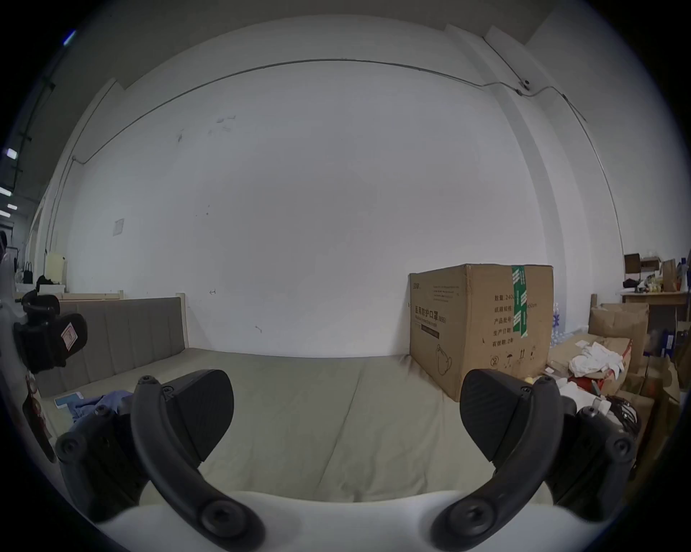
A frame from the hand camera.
### Please report the distance between the lens and point (419, 236).
Around 1.22 metres

### How far back from the lens is point (473, 168)?
Around 1.26 metres

### How far from the camera would you say point (443, 156) is?
Around 1.26 metres

### How far into the scene is point (292, 268), counting from the camera?
Around 1.19 metres

### How far from the camera would you say point (448, 208) is?
Around 1.24 metres

### How far into the scene is point (451, 207), counting from the camera?
Around 1.24 metres

